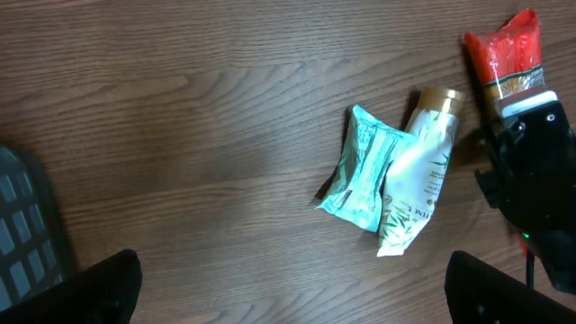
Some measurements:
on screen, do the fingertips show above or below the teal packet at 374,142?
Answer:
below
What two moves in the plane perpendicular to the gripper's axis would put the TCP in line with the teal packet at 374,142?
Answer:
right 3.7in; down 2.0in
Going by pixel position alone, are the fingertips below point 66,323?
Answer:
no
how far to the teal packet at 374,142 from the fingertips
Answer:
10.0in
